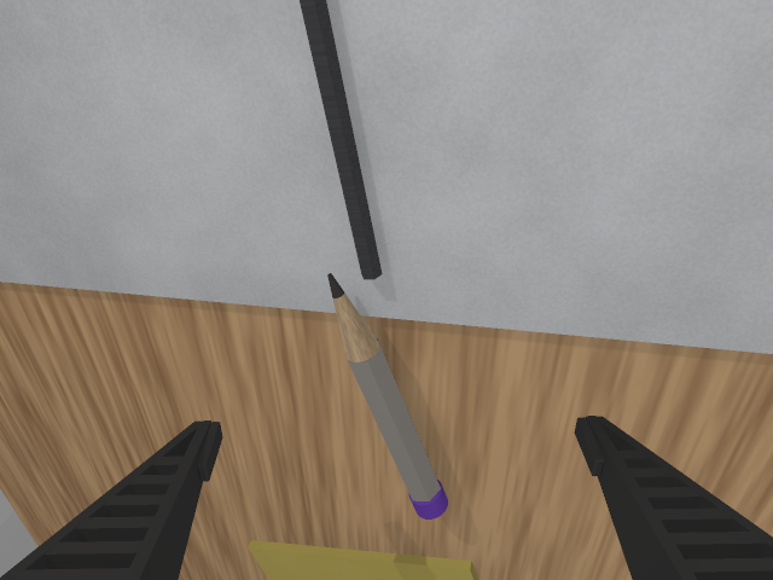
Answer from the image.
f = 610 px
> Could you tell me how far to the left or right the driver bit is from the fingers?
0.5 inches to the left
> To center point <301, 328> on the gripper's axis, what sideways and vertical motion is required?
1.0 inches to the left, 0.3 inches up
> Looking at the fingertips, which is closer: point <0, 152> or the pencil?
the pencil
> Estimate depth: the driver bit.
4.9 inches
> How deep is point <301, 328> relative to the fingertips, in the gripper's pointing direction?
1.3 inches
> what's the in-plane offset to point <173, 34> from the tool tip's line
1.9 inches to the left, 3.3 inches up
